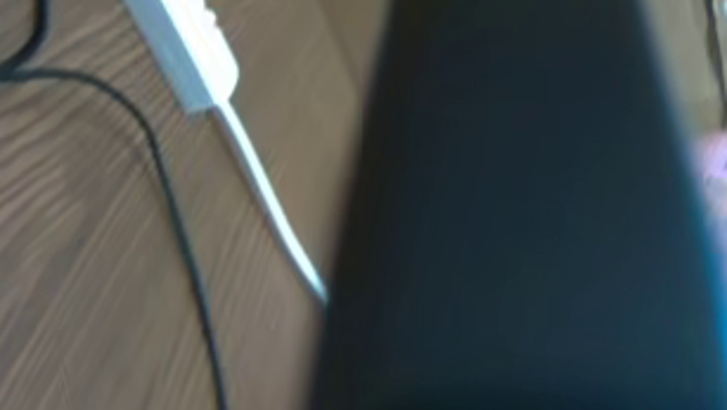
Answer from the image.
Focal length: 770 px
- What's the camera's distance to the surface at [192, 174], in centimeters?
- 52.8 centimeters
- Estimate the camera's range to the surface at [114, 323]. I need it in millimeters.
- 421 millimeters
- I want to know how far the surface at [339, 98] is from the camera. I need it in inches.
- 33.9 inches
